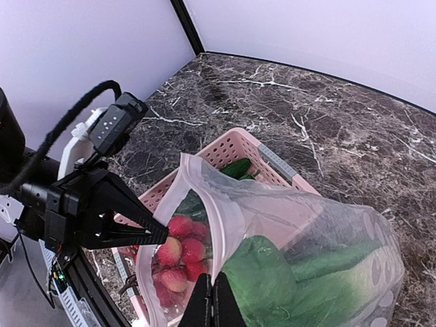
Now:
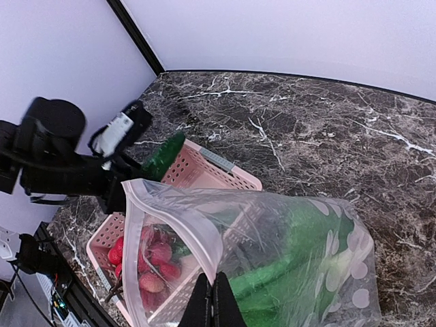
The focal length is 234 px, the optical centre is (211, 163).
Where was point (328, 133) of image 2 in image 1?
[371, 146]
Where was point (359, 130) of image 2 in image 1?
[402, 149]
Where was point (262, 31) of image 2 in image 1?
[317, 28]
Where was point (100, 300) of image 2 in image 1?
[103, 280]
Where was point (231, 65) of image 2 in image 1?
[278, 57]
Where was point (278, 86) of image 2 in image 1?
[325, 87]
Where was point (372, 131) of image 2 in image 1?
[415, 152]
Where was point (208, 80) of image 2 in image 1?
[251, 67]
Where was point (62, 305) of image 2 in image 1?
[61, 277]
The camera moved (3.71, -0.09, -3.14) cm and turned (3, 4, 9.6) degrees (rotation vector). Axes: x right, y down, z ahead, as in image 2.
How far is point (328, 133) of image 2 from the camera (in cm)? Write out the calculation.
In image 1: (371, 146)
Lens distortion: too large to triangulate
Estimated depth ~ 43.0 cm
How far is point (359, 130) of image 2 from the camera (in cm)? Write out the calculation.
In image 1: (402, 149)
Lens distortion: too large to triangulate
Estimated depth ~ 40.5 cm
